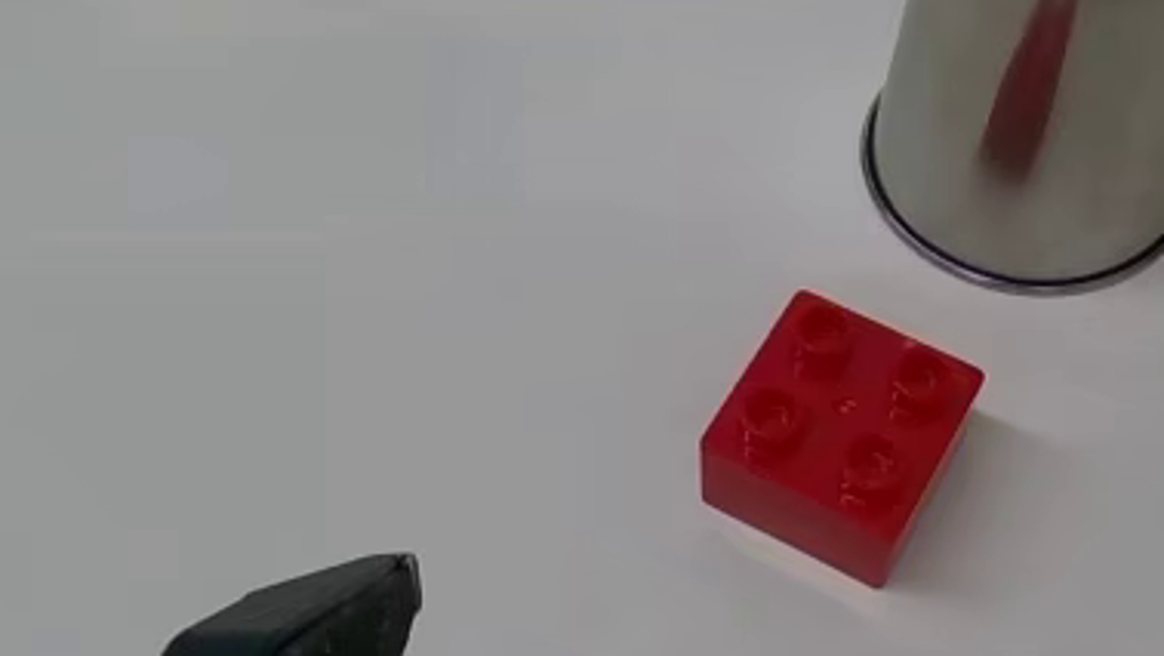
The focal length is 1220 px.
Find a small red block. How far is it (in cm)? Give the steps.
Position in the image: (845, 438)
Edges: (780, 541), (887, 326)
Size in pixels = sqrt((887 - 780)^2 + (541 - 326)^2) = 240 px
True size: about 3.6 cm
Distance from the camera = focal length * true size / size in pixels = 1220 * 3.6 / 240 = 18.3 cm
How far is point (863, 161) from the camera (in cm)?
23.1
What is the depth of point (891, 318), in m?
0.214
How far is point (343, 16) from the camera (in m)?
0.249
